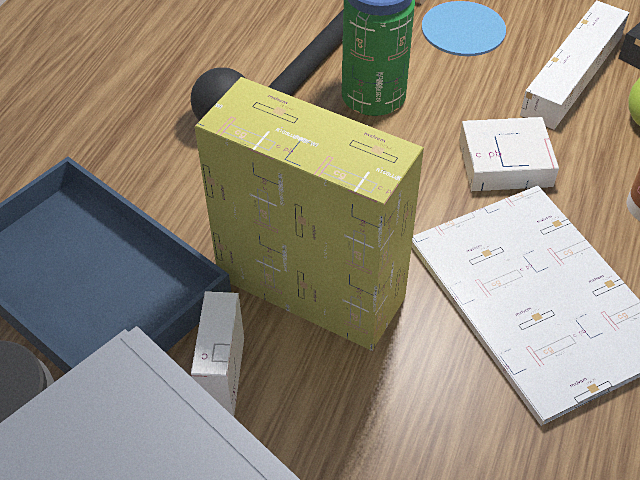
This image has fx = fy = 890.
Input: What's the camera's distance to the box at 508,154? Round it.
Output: 0.88 m.
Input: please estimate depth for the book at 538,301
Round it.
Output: 0.80 m.
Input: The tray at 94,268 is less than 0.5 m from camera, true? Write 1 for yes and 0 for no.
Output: 0
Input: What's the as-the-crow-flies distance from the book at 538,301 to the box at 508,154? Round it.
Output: 0.17 m.
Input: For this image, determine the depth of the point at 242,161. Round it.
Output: 0.67 m.
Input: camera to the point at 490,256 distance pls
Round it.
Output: 0.83 m.
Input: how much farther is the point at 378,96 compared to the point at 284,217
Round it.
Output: 0.23 m.
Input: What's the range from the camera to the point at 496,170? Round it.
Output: 0.87 m.
